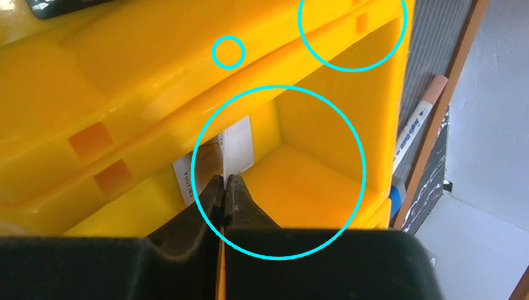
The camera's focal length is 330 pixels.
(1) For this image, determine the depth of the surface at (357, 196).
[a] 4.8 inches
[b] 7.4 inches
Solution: b
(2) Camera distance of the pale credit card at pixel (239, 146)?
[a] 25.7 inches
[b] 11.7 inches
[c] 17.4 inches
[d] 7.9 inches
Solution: d
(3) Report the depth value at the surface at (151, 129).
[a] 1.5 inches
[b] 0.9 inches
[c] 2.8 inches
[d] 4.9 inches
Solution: c
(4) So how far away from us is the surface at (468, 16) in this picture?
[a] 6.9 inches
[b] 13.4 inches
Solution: b
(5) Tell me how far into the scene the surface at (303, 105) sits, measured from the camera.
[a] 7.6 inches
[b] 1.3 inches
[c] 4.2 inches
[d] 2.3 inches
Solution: a
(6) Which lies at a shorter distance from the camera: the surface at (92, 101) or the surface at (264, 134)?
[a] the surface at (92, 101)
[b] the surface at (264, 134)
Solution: a
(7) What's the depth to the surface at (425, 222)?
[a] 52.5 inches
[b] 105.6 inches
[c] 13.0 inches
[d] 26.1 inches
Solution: d
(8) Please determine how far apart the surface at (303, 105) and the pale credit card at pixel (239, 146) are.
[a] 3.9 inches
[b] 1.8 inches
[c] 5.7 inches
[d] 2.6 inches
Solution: b
